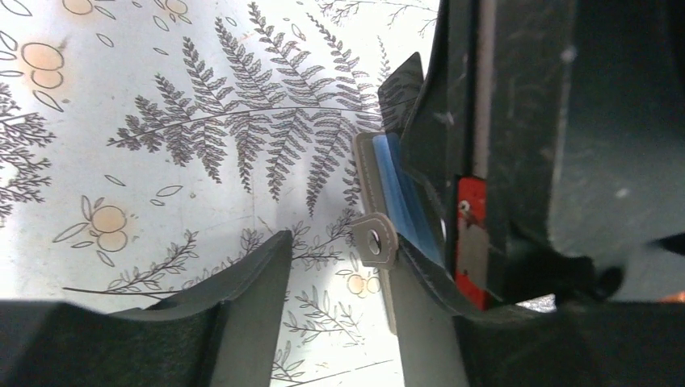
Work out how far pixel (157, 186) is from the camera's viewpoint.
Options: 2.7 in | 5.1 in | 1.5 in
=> 5.1 in
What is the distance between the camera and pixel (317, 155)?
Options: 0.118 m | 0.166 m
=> 0.166 m
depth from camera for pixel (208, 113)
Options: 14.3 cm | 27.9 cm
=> 14.3 cm
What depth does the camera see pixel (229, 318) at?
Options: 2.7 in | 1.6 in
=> 2.7 in
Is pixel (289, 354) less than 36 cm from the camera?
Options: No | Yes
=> Yes
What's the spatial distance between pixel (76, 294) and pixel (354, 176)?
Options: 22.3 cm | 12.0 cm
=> 12.0 cm
